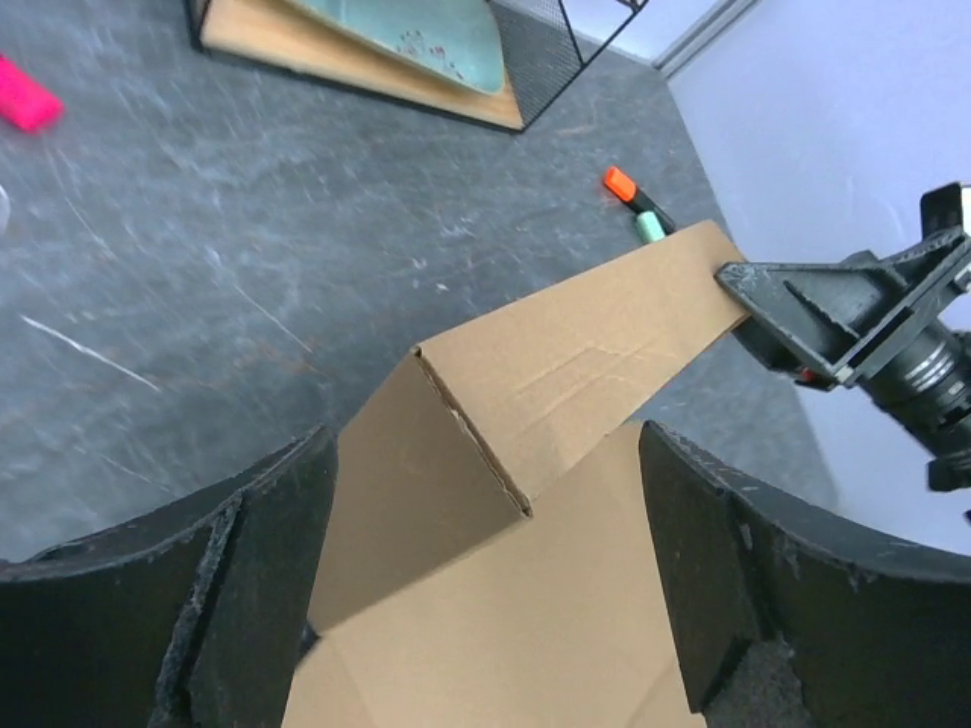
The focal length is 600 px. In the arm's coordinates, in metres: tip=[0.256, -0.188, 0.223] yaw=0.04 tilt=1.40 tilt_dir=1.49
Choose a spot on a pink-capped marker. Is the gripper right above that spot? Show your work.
Pink-capped marker: pixel (28, 105)
Going straight down, the gripper lands at: (245, 558)
Error right in the picture ≈ -0.155 m
Error up in the picture ≈ 0.207 m
Picture right, in the arm's axes = (cos(yaw), sin(yaw)) = (cos(0.04), sin(0.04)) = (0.999, 0.040)
Picture up, in the arm's axes = (-sin(yaw), cos(yaw)) = (-0.040, 0.999)
Move = error right × picture right + error up × picture up = -0.155 × (0.999, 0.040) + 0.207 × (-0.040, 0.999) = (-0.163, 0.201) m
Target = tip + move = (0.256, -0.188) + (-0.163, 0.201) = (0.093, 0.013) m
Length of the move = √((-0.163)² + 0.201²) = 0.259 m
Lined up (within 0.02 m)? 0.259 ≥ 0.02, so no
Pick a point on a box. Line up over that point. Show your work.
Box: pixel (487, 590)
Going straight down, the gripper lands at: (245, 558)
Error right in the picture ≈ 0.152 m
Error up in the picture ≈ -0.005 m
Picture right, in the arm's axes = (cos(yaw), sin(yaw)) = (cos(0.04), sin(0.04)) = (0.999, 0.040)
Picture up, in the arm's axes = (-sin(yaw), cos(yaw)) = (-0.040, 0.999)
Move = error right × picture right + error up × picture up = 0.152 × (0.999, 0.040) + (-0.005) × (-0.040, 0.999) = (0.152, 0.001) m
Target = tip + move = (0.256, -0.188) + (0.152, 0.001) = (0.408, -0.187) m
Length of the move = √(0.152² + 0.001²) = 0.152 m
Lined up already (within 0.02 m)? 0.152 ≥ 0.02, so no
